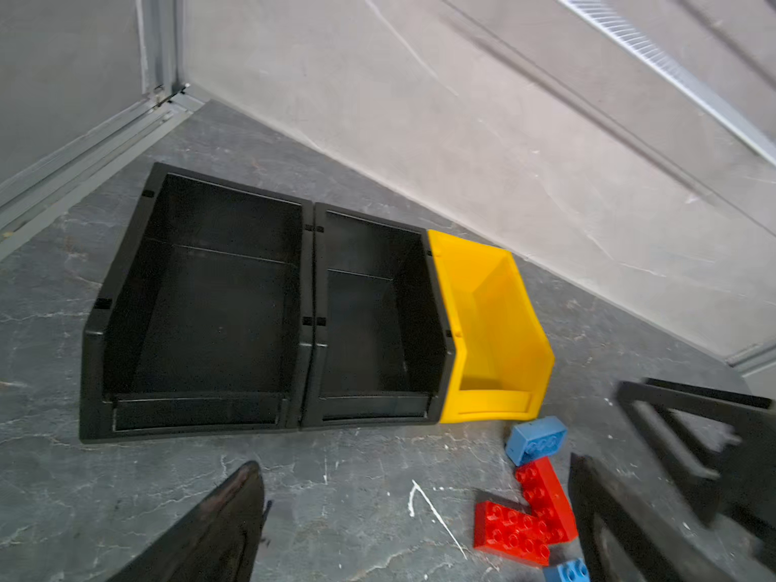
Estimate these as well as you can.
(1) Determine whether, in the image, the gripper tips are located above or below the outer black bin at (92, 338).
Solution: below
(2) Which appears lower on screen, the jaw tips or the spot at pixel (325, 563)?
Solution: the spot at pixel (325, 563)
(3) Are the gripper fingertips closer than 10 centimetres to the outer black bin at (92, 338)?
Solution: no
